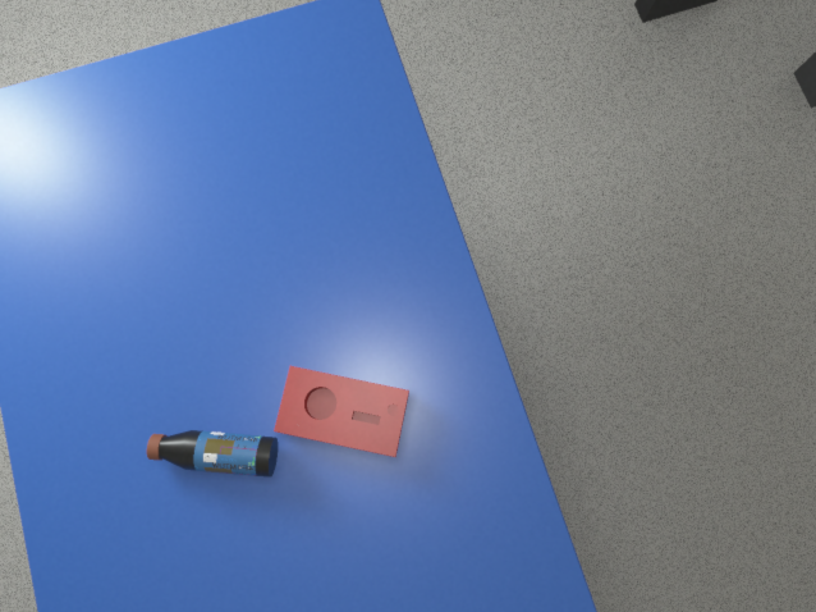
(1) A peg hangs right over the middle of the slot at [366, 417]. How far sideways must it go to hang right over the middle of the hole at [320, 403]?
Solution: 57 millimeters.
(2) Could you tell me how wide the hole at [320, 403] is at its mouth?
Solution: 39 millimeters.
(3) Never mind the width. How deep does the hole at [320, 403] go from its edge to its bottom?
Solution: 22 millimeters.
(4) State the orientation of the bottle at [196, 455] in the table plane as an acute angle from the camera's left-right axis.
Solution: 5°.
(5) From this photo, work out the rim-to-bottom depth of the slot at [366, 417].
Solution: 13 millimeters.
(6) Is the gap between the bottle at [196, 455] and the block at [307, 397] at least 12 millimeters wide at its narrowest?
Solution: Nope.
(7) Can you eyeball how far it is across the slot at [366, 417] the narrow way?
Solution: 11 millimeters.
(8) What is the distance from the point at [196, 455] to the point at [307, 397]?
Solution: 140 millimeters.
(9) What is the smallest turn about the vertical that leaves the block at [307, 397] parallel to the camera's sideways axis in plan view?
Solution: 12°.
